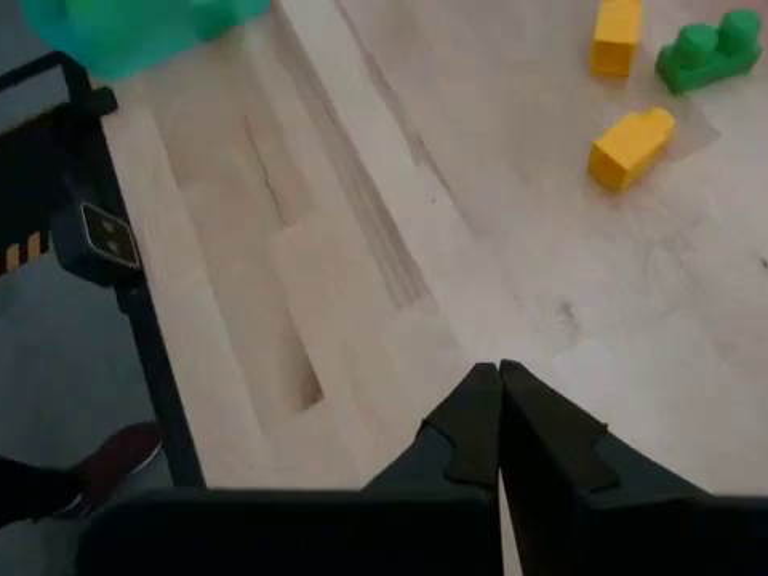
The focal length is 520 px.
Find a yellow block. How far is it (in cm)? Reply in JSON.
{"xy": [629, 149], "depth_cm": 33.8}
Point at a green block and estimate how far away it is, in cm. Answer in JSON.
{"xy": [711, 55], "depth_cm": 36.0}
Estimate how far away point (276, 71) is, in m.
0.438
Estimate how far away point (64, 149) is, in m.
0.441
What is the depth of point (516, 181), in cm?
37.4
